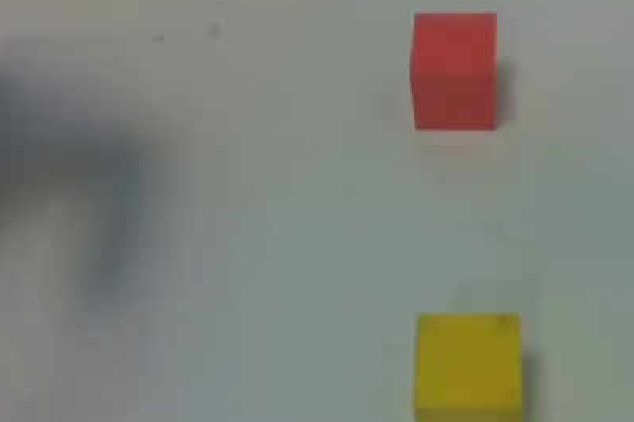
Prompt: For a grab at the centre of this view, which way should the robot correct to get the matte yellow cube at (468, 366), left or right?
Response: Right

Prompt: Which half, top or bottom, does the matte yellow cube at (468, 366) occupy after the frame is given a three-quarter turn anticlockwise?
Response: Bottom

